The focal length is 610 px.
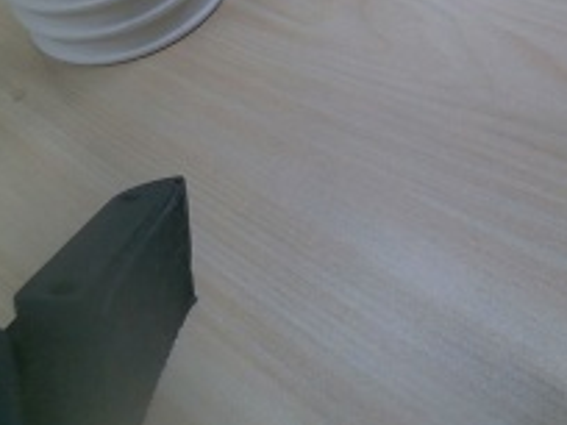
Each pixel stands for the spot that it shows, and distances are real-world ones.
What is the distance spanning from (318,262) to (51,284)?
9.6cm

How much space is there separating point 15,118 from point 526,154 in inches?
6.91

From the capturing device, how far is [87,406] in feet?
0.240

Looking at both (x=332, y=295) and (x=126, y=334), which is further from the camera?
(x=332, y=295)

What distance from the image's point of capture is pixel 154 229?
0.286 feet

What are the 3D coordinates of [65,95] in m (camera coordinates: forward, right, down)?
(0.224, -0.078, -0.042)

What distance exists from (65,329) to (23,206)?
0.141 meters

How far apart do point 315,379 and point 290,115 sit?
8.5cm

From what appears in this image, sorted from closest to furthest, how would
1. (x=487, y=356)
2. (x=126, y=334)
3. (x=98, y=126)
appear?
1. (x=126, y=334)
2. (x=487, y=356)
3. (x=98, y=126)

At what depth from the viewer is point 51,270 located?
2.99 inches

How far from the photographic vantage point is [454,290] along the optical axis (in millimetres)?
148

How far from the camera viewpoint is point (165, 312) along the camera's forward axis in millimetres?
94

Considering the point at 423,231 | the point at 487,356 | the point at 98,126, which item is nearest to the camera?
the point at 487,356

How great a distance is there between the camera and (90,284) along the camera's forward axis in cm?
7.2

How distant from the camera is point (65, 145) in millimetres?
209

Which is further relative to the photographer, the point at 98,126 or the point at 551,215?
the point at 98,126

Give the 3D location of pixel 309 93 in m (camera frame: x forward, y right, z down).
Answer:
(0.196, 0.009, -0.039)

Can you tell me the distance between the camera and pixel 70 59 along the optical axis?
0.752 ft

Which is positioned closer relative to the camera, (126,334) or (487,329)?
(126,334)

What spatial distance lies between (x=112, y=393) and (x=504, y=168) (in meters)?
0.125

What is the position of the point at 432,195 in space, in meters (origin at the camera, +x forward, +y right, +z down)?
(0.164, 0.041, -0.005)

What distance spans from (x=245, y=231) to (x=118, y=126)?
0.221 ft

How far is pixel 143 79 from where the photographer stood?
0.719 feet
